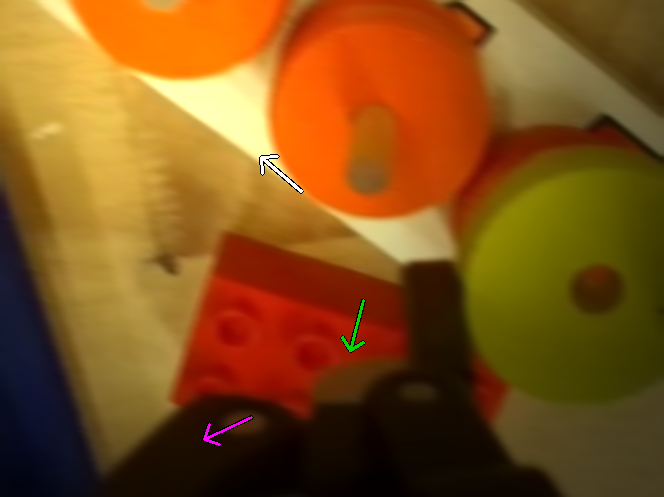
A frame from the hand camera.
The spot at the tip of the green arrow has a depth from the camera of 23.1 centimeters.
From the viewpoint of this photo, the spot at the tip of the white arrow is 22.4 centimeters away.
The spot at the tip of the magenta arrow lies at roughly 11.7 centimeters from the camera.
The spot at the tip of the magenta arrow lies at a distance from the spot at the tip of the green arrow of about 11.6 centimeters.
